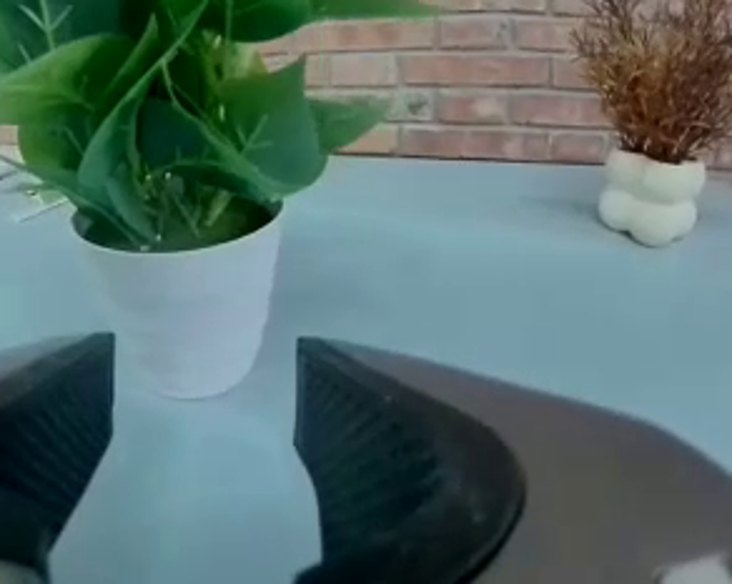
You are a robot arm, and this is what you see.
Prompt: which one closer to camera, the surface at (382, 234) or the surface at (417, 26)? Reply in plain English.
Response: Out of the surface at (382, 234) and the surface at (417, 26), closest to the camera is the surface at (382, 234).

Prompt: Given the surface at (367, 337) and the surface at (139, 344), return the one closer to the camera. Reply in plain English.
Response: Of the surface at (367, 337) and the surface at (139, 344), the lower depth value goes to the surface at (139, 344).

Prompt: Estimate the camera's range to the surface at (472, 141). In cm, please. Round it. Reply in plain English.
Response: The surface at (472, 141) is at a depth of 61 cm.

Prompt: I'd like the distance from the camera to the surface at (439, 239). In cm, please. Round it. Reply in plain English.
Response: The z-distance from the camera to the surface at (439, 239) is 37 cm.

